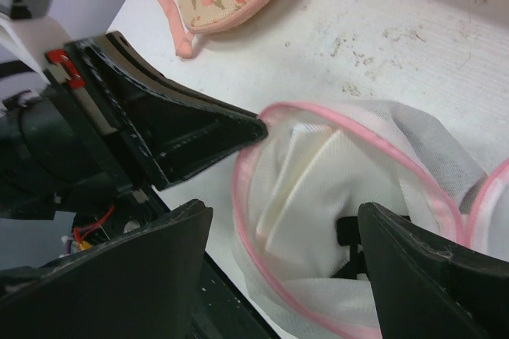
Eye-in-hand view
(1) Ignoring left-right and up-down, how far ahead of the fingers along the gripper's axis is the bag located at column 211, row 15?
Solution: That'd be 0.281 metres.
(2) Give me the side offset to the bag located at column 211, row 15, measured from the fingertips.
Solution: 0.087 metres to the left.
